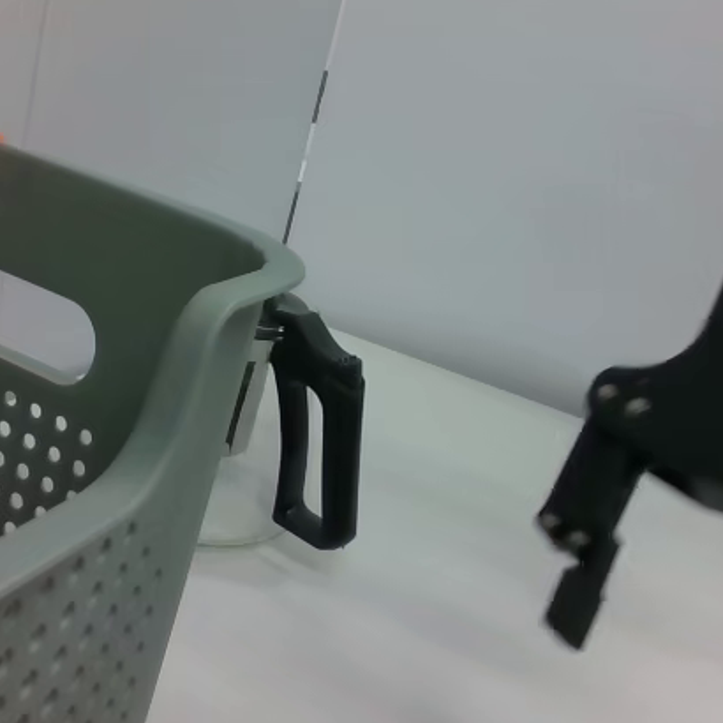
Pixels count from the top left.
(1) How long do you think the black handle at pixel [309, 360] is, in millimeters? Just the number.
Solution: 109
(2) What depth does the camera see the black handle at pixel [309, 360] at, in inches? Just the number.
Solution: 18.8
